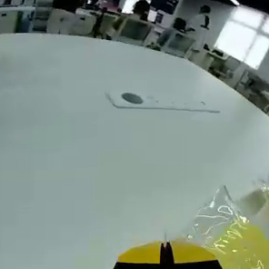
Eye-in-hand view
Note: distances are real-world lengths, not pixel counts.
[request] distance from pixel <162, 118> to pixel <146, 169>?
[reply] 0.136 m.
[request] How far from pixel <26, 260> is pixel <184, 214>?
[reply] 0.150 m.
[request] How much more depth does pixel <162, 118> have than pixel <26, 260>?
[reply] 0.228 m.
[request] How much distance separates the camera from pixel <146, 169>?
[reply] 0.213 m.
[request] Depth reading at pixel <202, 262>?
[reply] 0.069 m.
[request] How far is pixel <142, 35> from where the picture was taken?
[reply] 2.355 m.
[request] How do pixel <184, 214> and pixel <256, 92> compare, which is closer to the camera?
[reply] Pixel <184, 214>.
